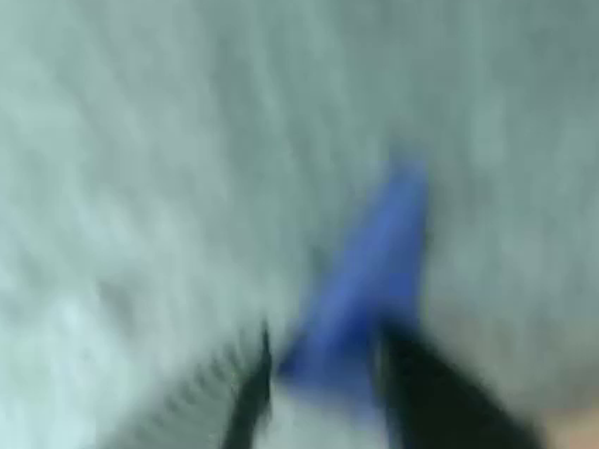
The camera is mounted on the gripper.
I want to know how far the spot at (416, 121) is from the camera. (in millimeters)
Around 100 mm
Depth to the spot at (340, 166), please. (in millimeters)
Around 104 mm
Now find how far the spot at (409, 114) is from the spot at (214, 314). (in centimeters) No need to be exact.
Around 5 cm
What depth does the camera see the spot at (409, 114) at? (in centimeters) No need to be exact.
Around 10 cm
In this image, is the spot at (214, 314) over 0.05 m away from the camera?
Yes
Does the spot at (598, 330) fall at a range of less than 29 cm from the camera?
Yes
